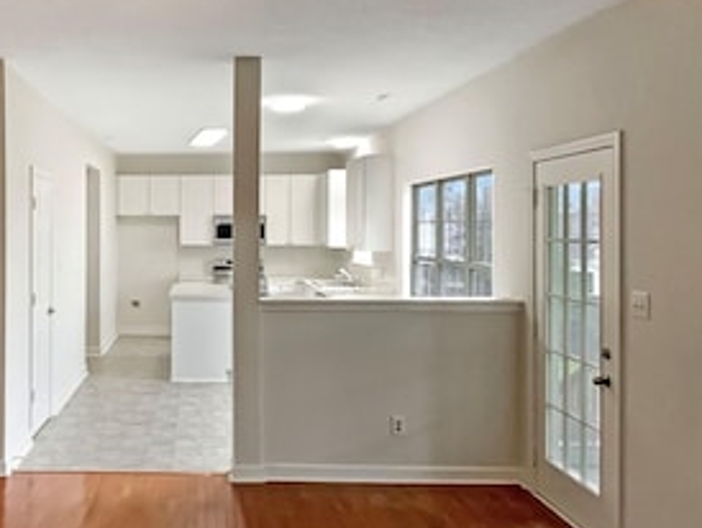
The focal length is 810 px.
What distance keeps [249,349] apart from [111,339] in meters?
5.47

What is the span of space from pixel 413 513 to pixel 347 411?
0.74 metres

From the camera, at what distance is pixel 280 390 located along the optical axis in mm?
4856

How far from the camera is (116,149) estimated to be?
948cm

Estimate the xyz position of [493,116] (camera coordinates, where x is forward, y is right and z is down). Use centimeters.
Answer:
(552, 86, -95)

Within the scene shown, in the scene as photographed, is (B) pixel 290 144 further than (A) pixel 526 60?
Yes

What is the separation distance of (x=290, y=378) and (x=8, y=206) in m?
2.02

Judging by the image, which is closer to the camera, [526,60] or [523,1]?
[523,1]

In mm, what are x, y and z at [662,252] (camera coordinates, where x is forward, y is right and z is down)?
(3686, 1235, -46)

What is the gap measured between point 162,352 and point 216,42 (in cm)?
585

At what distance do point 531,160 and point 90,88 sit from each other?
2.98 m

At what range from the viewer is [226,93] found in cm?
601

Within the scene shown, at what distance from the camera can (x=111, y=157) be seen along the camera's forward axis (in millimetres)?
9686

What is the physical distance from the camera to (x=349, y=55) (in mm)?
4863

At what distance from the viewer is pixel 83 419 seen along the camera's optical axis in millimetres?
6182

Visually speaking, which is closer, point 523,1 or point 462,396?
point 523,1

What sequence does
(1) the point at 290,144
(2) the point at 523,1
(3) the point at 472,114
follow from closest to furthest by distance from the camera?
(2) the point at 523,1
(3) the point at 472,114
(1) the point at 290,144

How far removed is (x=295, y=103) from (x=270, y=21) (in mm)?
2350

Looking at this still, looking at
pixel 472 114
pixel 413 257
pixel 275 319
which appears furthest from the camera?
pixel 413 257

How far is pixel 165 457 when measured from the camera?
17.3ft

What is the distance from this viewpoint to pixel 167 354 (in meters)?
9.39

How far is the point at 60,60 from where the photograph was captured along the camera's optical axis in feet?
15.2

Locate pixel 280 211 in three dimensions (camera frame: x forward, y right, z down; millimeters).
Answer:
(9717, -890, -630)
